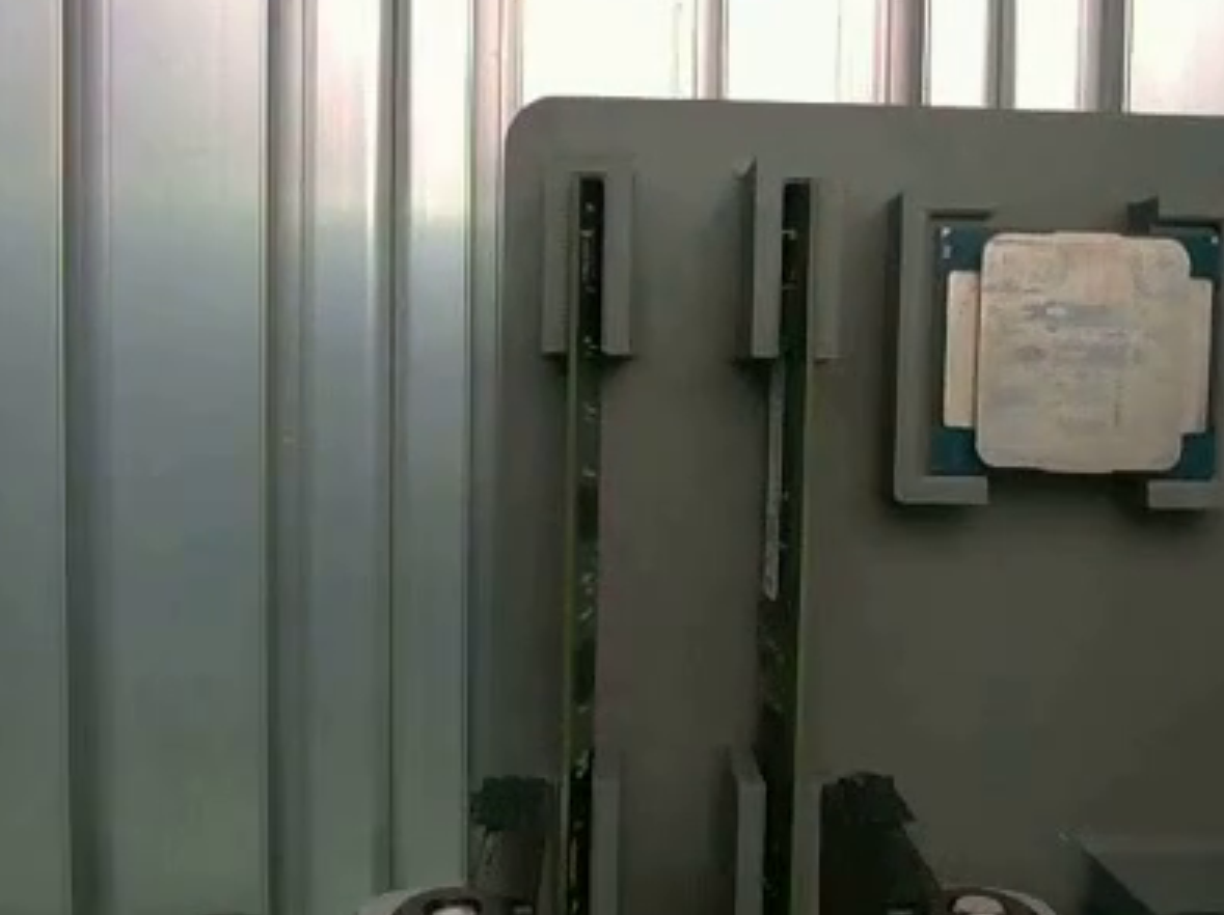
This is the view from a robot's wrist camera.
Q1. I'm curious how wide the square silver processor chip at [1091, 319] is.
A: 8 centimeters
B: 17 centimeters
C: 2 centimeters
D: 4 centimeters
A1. D: 4 centimeters

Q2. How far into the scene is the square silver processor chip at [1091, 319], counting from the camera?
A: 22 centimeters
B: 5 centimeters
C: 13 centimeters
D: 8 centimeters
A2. A: 22 centimeters

